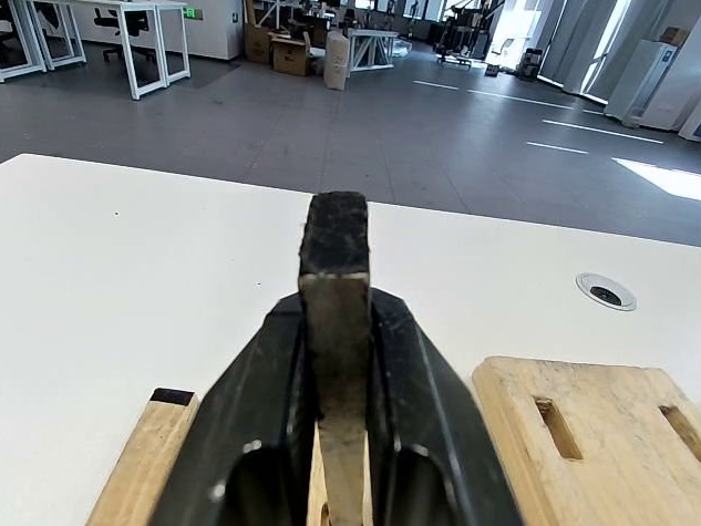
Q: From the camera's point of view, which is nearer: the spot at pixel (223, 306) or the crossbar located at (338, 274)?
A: crossbar located at (338, 274)
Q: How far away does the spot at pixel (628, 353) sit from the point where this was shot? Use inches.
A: 11.3
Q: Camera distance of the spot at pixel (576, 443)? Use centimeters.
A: 18.6
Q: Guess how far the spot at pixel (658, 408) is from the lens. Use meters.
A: 0.214
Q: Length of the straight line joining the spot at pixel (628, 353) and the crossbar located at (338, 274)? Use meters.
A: 0.341
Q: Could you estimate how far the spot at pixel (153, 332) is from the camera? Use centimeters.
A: 23.6
